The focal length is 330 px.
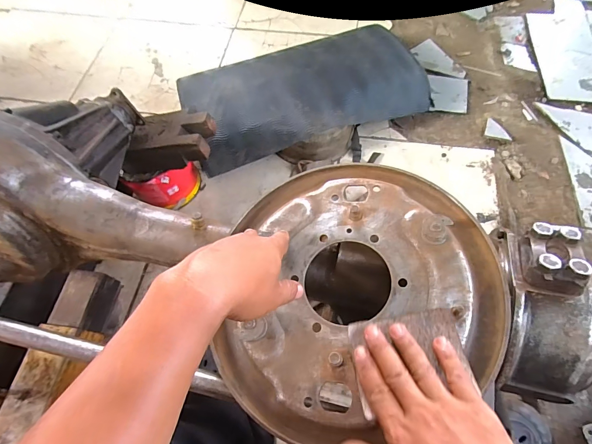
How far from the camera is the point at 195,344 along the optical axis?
0.21 m

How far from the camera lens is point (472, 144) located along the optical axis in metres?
0.85

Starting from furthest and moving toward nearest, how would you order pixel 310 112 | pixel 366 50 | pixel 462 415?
pixel 366 50 → pixel 310 112 → pixel 462 415

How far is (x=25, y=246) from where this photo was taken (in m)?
0.43

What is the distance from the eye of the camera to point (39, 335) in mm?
367

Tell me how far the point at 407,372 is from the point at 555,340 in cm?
16.0

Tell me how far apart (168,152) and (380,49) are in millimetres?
581

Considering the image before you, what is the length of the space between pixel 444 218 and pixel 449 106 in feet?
2.20

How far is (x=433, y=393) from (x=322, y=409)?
10.0 cm

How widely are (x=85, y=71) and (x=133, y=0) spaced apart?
31.6 cm

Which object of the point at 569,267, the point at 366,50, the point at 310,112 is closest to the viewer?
the point at 569,267

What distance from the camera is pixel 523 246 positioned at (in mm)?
346

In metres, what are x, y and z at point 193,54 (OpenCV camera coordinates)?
(-0.299, -0.495, 1.004)

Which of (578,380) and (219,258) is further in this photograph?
(578,380)

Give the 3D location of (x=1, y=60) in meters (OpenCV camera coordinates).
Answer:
(-0.810, -0.449, 0.967)

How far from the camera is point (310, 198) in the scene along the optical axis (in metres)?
0.41

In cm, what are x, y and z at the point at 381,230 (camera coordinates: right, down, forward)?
(9.7, 1.0, 36.9)

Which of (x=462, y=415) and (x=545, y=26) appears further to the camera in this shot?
(x=545, y=26)

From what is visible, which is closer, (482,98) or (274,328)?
(274,328)

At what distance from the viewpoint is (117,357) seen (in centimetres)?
19.9

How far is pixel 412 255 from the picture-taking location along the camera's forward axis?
0.35m

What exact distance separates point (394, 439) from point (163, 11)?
128.0cm

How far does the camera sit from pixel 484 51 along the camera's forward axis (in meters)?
0.96
